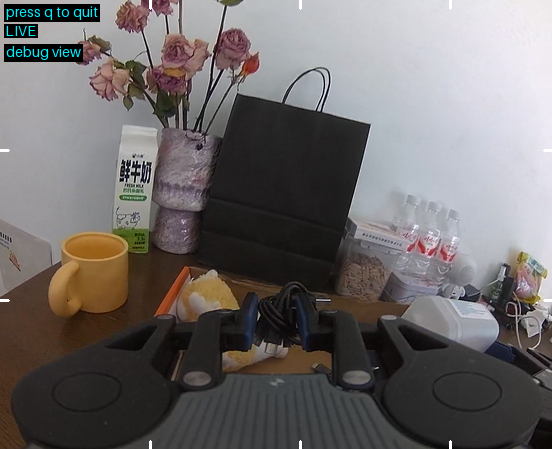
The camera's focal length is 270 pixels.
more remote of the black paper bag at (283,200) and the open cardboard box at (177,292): the black paper bag
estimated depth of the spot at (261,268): 51 cm
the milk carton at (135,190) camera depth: 44 cm
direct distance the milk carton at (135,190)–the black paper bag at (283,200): 27 cm
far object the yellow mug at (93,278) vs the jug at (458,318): the yellow mug
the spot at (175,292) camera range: 26 cm
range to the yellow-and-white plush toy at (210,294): 25 cm
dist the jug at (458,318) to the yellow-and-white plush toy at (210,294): 21 cm
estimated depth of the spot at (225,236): 50 cm
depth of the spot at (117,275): 29 cm
